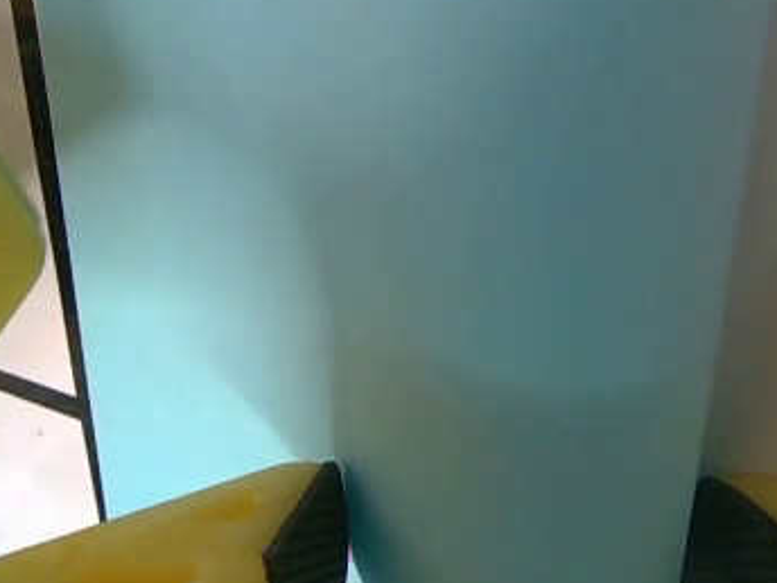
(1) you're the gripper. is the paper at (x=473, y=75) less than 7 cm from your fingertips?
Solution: yes
